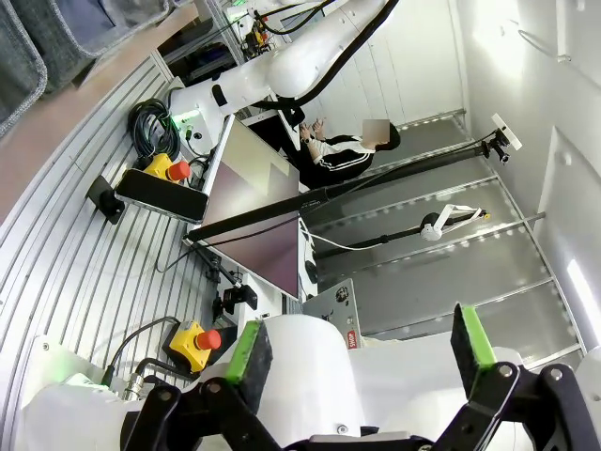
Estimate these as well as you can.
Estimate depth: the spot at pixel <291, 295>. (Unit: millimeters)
931 millimetres
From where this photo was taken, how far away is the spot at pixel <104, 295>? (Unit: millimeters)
503 millimetres
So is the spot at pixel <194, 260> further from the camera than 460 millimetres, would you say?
Yes
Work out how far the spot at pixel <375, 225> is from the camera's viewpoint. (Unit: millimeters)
3245 millimetres
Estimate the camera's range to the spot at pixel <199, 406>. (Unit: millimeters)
92 millimetres
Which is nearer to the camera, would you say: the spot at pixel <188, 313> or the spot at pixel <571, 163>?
The spot at pixel <188, 313>
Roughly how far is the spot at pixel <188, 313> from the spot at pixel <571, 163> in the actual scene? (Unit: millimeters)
2497 millimetres
